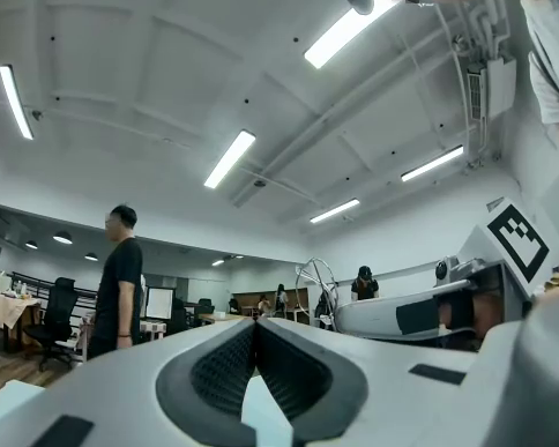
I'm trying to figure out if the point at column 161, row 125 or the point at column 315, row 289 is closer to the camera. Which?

the point at column 161, row 125

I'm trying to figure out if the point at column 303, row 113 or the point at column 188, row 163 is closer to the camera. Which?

the point at column 303, row 113

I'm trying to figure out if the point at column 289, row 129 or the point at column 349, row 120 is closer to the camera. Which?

the point at column 349, row 120

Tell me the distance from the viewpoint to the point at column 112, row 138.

2.14 m

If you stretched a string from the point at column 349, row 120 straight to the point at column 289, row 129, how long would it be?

0.93 m

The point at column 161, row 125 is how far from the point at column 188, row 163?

0.94 m

